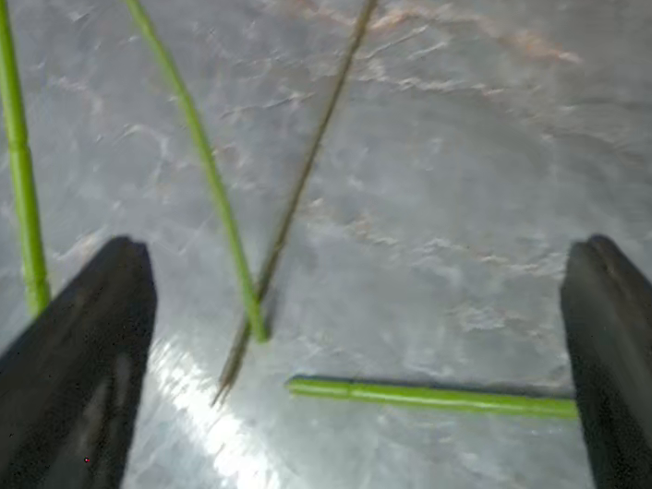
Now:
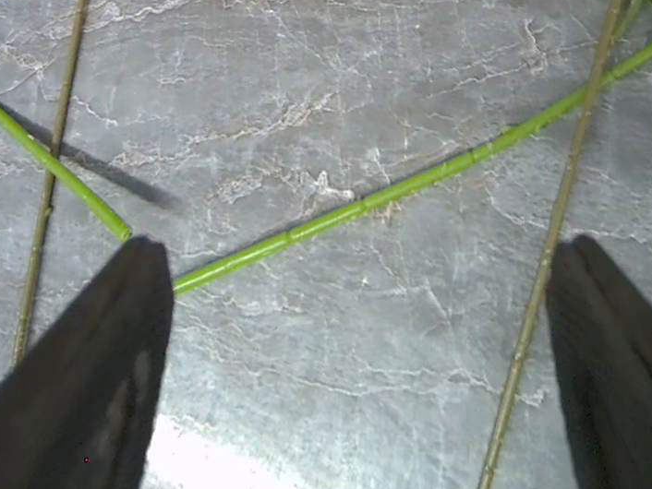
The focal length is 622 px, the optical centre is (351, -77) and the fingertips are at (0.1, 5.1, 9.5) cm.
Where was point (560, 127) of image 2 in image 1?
out of view
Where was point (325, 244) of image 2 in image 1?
[566, 433]
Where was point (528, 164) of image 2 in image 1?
out of view
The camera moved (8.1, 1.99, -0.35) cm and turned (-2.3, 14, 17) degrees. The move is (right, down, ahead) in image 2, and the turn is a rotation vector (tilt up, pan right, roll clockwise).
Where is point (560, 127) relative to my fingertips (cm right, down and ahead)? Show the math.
In image 1: out of view, so can't triangulate
Depth ≈ 26.3 cm
Right of the camera ≈ 8.8 cm
Down from the camera ≈ 8.0 cm
Offset = (right, down, depth) − fingertips = (8.8, 8.0, 26.3) − (0.1, 5.1, 9.5) = (8.7, 2.9, 16.8) cm
Between the fingers? no
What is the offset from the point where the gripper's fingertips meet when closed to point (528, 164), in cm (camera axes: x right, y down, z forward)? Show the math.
In image 1: out of view, so can't triangulate
Depth ≈ 26.0 cm
Right of the camera ≈ 7.4 cm
Down from the camera ≈ 9.4 cm
Offset = (right, down, depth) − fingertips = (7.4, 9.4, 26.0) − (0.1, 5.1, 9.5) = (7.3, 4.3, 16.5) cm
Between the fingers? no
